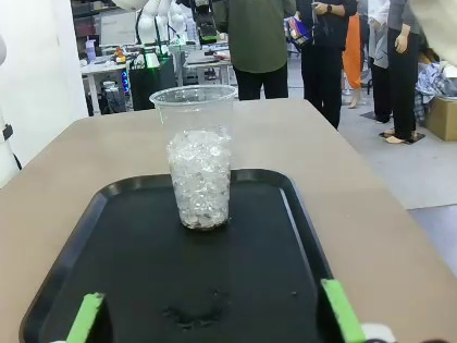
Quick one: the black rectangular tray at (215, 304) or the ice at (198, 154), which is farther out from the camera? The ice is further away.
